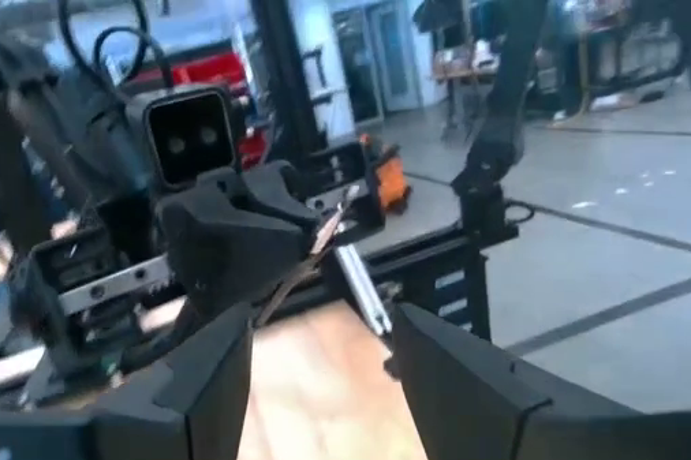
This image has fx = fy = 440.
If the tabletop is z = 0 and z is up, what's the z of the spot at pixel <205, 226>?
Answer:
23.8 centimeters
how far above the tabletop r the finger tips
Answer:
22.3 centimeters
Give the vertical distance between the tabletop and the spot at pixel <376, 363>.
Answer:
0.0 centimeters
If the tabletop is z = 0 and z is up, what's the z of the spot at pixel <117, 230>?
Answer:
22.3 centimeters
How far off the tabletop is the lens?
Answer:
27.9 centimeters
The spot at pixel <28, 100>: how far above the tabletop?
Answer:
32.9 centimeters
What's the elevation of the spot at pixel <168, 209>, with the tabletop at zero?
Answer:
24.7 centimeters
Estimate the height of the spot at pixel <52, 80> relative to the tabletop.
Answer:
34.1 centimeters
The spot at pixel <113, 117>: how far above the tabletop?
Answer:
29.4 centimeters
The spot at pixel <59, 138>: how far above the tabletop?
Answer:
29.5 centimeters
